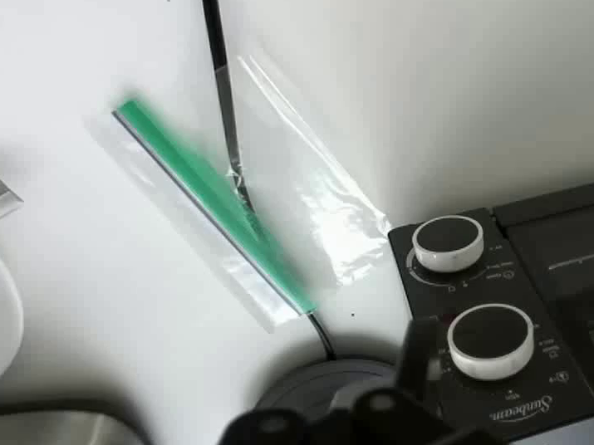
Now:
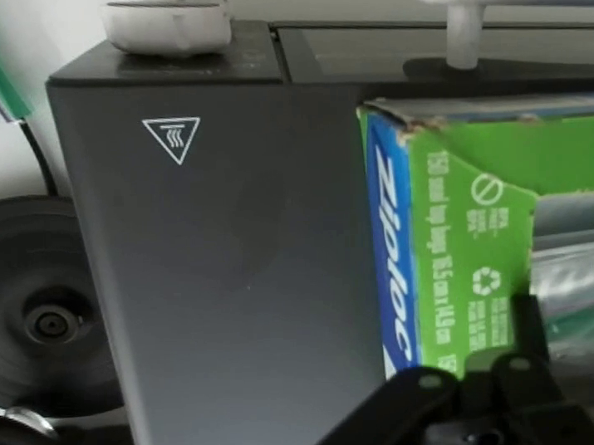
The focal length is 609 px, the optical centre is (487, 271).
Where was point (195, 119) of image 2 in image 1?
out of view
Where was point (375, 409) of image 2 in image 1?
on the gripper
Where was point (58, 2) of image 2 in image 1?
[325, 221]
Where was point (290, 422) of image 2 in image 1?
out of view
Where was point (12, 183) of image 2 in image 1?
[303, 352]
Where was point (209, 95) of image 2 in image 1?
[556, 434]
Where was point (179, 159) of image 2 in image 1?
out of view
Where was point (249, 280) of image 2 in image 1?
out of view
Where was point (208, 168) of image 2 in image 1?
out of view
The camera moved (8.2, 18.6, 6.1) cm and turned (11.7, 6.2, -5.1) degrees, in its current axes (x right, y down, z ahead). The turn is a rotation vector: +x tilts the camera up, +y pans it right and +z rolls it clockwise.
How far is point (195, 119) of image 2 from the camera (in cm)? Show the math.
Same point in image 1: out of view, so can't triangulate
Depth ≈ 19.5 cm
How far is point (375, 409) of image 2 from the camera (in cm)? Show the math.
Same point in image 1: it moves with the camera, so can't triangulate
Depth ≈ 11.1 cm
